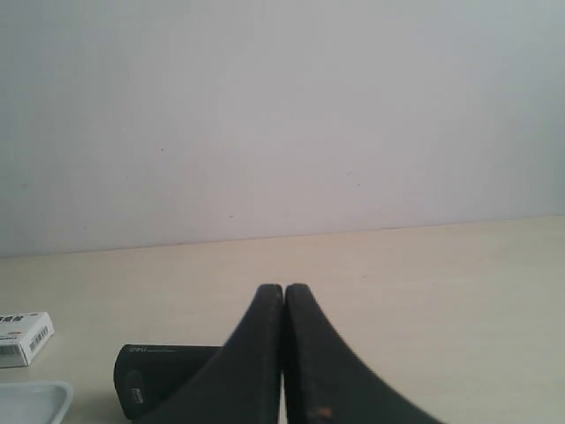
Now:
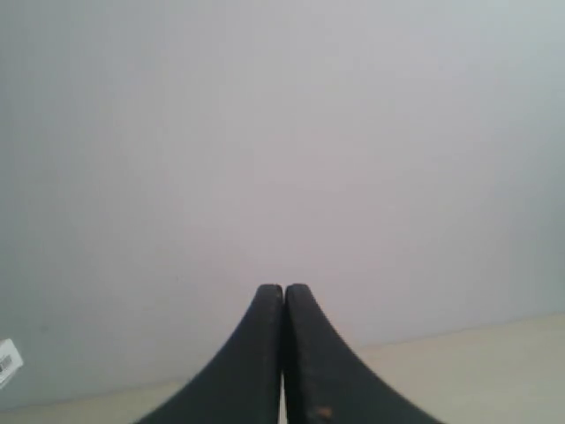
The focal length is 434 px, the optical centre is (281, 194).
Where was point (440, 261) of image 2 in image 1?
[430, 158]
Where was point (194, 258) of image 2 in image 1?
[179, 134]
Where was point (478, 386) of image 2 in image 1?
[448, 276]
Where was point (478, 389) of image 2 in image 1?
[448, 279]
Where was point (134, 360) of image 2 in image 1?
[116, 230]
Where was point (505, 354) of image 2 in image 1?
[478, 251]
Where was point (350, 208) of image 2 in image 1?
[348, 95]
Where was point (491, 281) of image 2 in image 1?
[477, 182]
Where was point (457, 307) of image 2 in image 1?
[439, 205]
